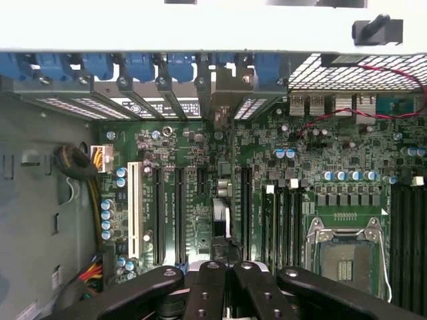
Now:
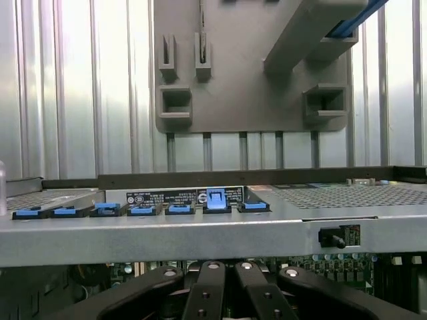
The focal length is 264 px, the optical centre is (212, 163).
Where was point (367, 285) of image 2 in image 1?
[383, 212]
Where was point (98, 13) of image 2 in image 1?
out of view
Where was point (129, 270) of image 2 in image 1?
[122, 184]
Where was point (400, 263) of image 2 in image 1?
[422, 183]
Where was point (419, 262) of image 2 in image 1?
out of view
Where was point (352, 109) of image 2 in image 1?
hidden
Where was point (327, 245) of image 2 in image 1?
[362, 44]
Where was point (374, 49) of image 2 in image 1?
out of view
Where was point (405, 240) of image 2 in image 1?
out of view
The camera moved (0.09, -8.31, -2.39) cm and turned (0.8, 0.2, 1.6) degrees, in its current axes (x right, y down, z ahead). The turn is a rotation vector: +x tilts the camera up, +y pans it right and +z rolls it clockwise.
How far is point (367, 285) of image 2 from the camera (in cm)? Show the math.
Same point in image 1: (383, 212)
Lens distortion: small
With the camera's turn undone = (383, 212) rotated by (-0.8, -0.2, -1.6) degrees = (383, 211)
Disparity in y = 211 - 285 = -74 px
Pixels from centre = 211 - 163 = 48 px
Depth = (focal length * move down - pixels from centre * move ahead) / disparity = (264 * (-8.31) - 48 * (-2.39)) / (-74) = (-2193.84 - (-114.72)) / (-74) = -2079.12 / (-74) = 28.1 cm
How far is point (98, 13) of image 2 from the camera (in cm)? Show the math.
Same point in image 1: out of view, so can't triangulate
Depth: about 28.7 cm
